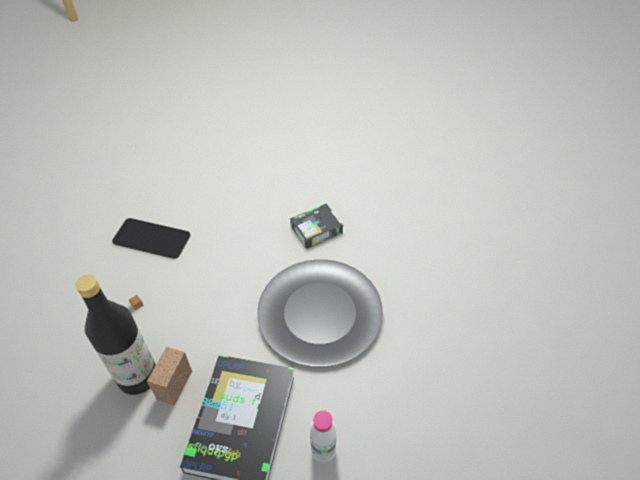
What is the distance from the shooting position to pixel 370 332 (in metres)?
1.14

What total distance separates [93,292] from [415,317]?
607 millimetres

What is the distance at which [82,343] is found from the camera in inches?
45.00

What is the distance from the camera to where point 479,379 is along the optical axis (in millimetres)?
1086

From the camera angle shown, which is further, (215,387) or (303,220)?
(303,220)

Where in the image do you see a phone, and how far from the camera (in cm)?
[151, 238], 129.6 cm

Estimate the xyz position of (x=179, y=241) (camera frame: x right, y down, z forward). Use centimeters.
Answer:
(-30.6, 0.3, 129.0)

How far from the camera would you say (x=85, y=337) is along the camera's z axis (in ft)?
3.78

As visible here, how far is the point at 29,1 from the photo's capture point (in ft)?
6.40

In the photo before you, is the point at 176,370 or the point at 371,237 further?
the point at 371,237

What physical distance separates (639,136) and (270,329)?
1064mm

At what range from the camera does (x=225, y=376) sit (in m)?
1.06

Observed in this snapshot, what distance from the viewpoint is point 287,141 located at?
4.929 ft

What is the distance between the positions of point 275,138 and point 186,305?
20.70 inches

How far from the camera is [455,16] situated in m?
1.86

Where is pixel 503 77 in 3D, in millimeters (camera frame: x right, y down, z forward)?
(514, -455, 1660)

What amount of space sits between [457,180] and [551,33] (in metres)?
0.72

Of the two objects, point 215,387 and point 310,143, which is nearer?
point 215,387
